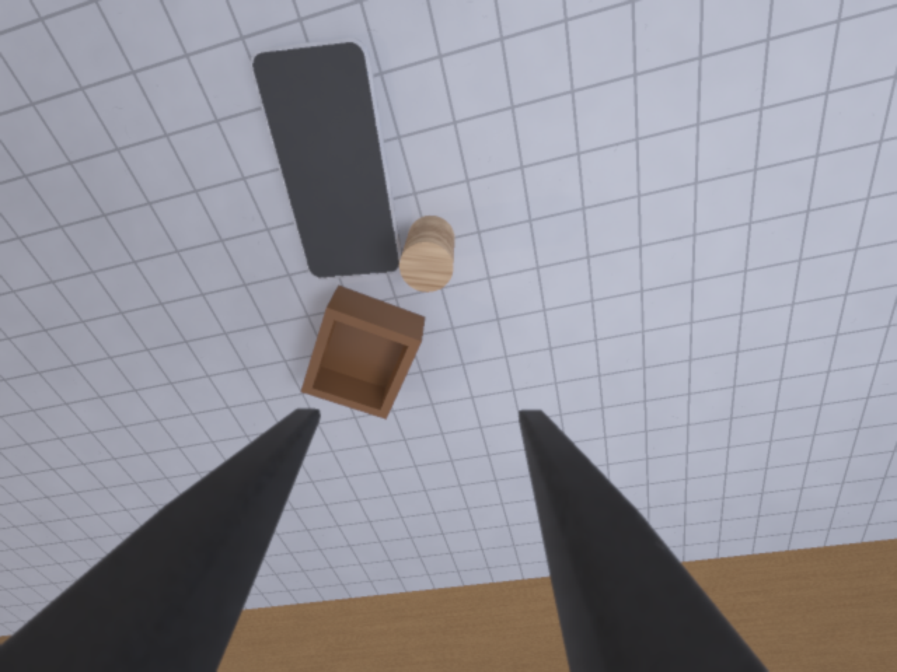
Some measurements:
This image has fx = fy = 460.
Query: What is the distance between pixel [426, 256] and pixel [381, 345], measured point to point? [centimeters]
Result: 12 centimeters
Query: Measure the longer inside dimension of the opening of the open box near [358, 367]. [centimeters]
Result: 7 centimeters
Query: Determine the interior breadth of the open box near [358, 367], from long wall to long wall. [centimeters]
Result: 6 centimeters
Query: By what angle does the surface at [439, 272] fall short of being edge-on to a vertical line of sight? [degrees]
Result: 90°
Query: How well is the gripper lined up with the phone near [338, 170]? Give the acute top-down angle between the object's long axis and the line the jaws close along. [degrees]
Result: 84°
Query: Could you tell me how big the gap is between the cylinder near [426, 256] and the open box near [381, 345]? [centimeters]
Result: 5 centimeters
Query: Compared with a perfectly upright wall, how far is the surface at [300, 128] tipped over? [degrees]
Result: 90°
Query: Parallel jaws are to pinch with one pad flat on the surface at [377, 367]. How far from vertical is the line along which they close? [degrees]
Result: 0°
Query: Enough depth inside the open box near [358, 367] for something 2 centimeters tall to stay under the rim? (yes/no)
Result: yes
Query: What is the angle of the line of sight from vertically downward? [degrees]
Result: 32°
